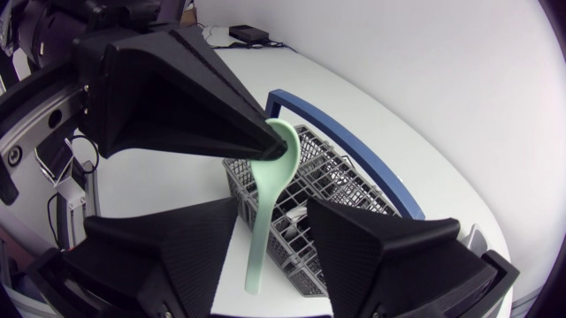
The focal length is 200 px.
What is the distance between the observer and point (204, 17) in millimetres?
1569

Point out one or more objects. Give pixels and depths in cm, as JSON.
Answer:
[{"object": "pale green spoon", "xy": [264, 191], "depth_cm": 10.4}]

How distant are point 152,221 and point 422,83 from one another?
28.11 inches

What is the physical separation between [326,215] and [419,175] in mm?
499

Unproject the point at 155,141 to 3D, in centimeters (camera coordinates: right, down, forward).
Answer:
(-5.2, -0.3, 7.6)

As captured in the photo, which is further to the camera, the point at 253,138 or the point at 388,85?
the point at 388,85

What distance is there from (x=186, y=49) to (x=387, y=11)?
2.286 ft

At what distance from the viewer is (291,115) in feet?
1.762

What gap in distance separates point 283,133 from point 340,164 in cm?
20.6

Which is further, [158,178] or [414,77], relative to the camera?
[414,77]

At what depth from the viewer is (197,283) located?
2.67 inches

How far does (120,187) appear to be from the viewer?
330 millimetres

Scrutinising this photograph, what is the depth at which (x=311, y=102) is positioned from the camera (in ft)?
1.950

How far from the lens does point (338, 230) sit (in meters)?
0.076

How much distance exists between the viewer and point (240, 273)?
0.265 m

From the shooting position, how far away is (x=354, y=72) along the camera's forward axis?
0.701 m

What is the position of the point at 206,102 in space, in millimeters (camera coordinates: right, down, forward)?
(-24, -16, 67)

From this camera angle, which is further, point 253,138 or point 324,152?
point 324,152
